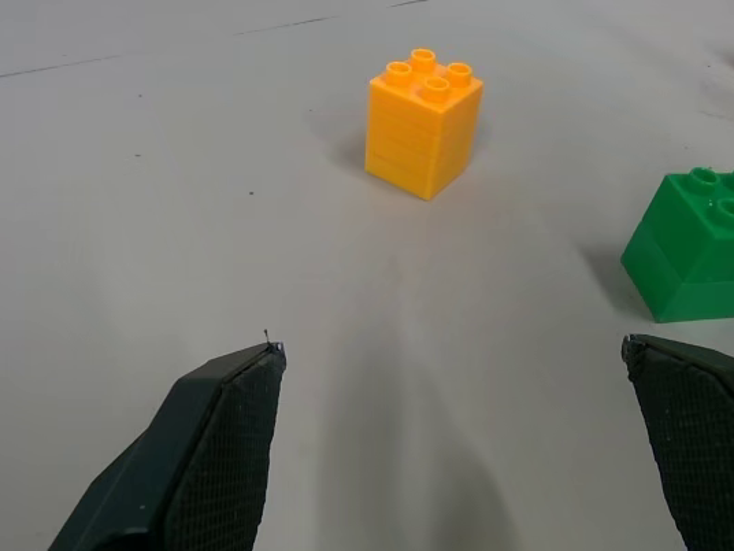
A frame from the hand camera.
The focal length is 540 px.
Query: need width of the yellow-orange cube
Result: 4.3 cm.
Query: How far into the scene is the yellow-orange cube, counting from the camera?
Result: 18.9 cm.
